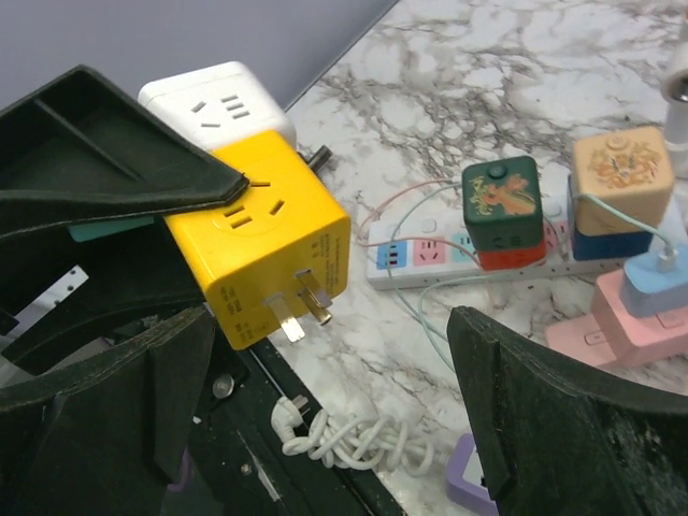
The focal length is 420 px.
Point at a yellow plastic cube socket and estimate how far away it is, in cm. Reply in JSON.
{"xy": [247, 249], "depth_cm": 14.5}
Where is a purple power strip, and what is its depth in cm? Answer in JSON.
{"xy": [467, 491], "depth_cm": 32.7}
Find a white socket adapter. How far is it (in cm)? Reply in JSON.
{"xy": [218, 104], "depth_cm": 18.7}
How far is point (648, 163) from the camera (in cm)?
28.4
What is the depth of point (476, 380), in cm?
12.1
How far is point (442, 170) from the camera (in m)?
0.54
